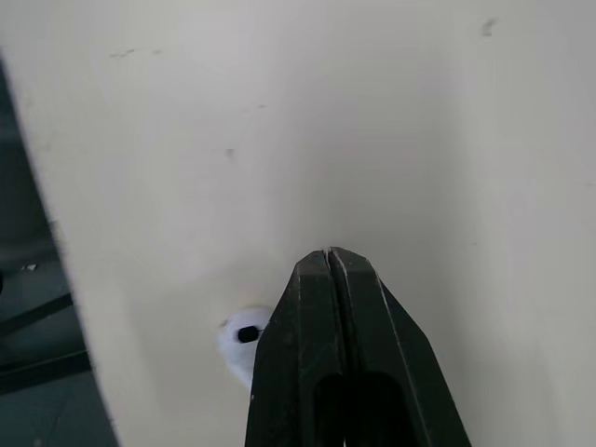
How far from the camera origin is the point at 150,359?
0.341 feet

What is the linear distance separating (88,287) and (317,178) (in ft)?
0.233

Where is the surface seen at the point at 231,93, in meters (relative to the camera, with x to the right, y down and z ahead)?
(-0.018, -0.035, 0.096)

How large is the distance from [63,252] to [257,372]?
0.236 feet

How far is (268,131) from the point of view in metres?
0.098

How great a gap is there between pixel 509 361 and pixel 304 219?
3.00 inches

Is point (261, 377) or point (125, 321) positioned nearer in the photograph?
point (261, 377)

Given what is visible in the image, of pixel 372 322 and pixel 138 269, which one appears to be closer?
pixel 372 322

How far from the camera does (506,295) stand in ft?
0.351

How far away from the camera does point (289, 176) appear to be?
9.9 centimetres

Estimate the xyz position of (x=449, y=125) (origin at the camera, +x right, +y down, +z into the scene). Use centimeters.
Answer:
(4.2, -2.8, 9.9)

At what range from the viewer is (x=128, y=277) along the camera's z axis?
0.332 ft

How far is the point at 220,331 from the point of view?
0.103m

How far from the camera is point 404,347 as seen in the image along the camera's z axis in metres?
0.062

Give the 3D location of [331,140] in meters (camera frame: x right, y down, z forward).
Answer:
(0.009, -0.023, 0.098)

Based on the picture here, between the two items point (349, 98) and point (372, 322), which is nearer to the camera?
point (372, 322)

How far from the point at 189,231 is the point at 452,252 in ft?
0.246

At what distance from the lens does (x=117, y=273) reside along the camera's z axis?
0.101m

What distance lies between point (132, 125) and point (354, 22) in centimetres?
6.4

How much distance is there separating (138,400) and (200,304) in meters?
0.035

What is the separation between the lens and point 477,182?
0.102 metres
